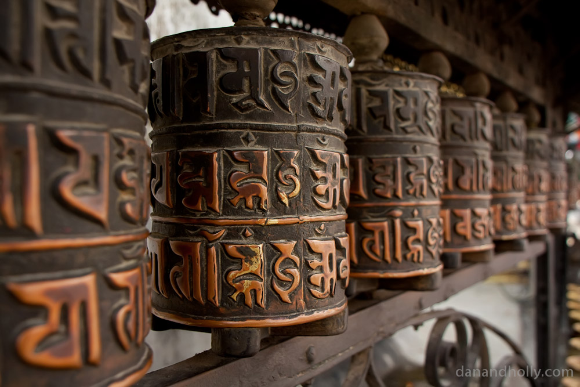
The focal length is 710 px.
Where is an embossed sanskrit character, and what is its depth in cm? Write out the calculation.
Location: (84, 175)
Edge pixels: (82, 130), (91, 219)
Size in pixels = √((91 − 82)² + (219 − 130)²) = 89 px
Real size ≈ 6.9 cm
Depth = focal length × real size / size in pixels = 710 × 6.9 / 89 = 55.0 cm
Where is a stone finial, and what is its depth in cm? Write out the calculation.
Location: (366, 39)
Edge pixels: (362, 14), (370, 63)
Size in pixels = √((370 − 362)² + (63 − 14)²) = 50 px
Real size ≈ 6.9 cm
Depth = focal length × real size / size in pixels = 710 × 6.9 / 50 = 98.0 cm
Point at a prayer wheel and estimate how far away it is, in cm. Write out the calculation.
Location: (393, 167)
Edge pixels: (374, 17), (402, 288)
Size in pixels = √((402 − 374)² + (288 − 17)²) = 272 px
Real size ≈ 35.9 cm
Depth = focal length × real size / size in pixels = 710 × 35.9 / 272 = 93.7 cm
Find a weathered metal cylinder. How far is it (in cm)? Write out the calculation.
Location: (250, 178)
Edge pixels: (250, 27), (250, 326)
Size in pixels = 326 − 27 = 299 px
Real size ≈ 29.8 cm
Depth = focal length × real size / size in pixels = 710 × 29.8 / 299 = 70.8 cm
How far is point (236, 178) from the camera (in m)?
0.691
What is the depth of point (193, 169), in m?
0.701
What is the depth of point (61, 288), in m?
0.525
